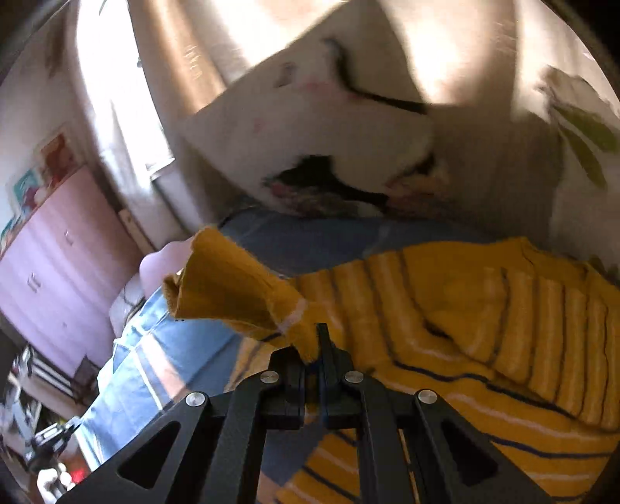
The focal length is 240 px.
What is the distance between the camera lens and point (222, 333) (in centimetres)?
27.6

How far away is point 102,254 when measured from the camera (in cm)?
118.0

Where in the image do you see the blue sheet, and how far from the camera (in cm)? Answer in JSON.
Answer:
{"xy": [162, 365], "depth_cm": 26.0}

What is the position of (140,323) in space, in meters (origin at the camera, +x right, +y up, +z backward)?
(-0.292, -0.098, -0.341)

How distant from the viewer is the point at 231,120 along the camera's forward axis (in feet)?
0.90

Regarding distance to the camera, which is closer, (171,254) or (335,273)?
(335,273)

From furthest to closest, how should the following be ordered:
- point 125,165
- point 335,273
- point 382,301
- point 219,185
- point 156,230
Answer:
point 156,230 > point 125,165 > point 219,185 > point 335,273 > point 382,301

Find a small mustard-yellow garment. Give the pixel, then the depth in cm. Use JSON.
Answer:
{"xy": [224, 287], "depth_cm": 10.1}

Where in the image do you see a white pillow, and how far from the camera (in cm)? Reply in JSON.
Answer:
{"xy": [329, 127], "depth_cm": 21.5}

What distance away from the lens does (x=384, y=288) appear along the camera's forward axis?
9.30 inches

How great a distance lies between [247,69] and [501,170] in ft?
1.31

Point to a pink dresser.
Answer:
(58, 263)

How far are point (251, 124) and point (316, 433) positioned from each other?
13.42 inches

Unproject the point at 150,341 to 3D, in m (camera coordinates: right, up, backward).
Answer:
(-0.237, -0.113, -0.299)

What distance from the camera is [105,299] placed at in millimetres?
1253

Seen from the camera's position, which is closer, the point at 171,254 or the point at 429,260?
the point at 429,260

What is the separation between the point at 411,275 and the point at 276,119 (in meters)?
0.23

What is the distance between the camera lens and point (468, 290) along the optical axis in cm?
18.7

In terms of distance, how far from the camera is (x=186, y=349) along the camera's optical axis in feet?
0.89

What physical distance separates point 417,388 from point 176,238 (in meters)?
1.12

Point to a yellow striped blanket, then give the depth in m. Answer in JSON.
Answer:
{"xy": [484, 333], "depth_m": 0.153}

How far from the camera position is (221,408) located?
65mm
